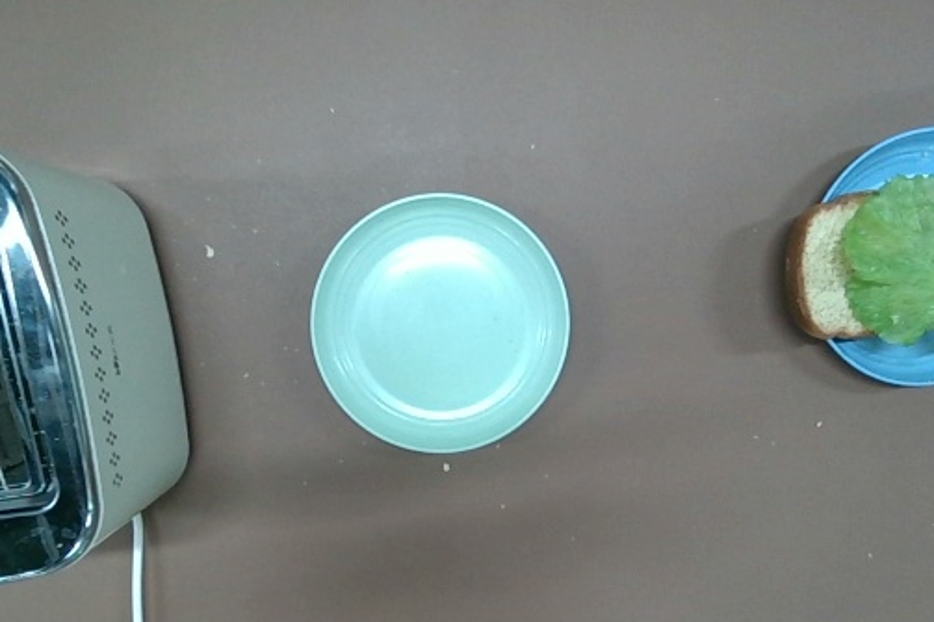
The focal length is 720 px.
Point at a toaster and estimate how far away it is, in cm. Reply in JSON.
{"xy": [15, 268], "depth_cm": 38.4}
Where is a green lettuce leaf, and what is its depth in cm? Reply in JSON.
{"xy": [907, 292], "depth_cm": 52.9}
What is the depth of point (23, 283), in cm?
38.5
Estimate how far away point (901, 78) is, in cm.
55.6
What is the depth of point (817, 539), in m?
0.61
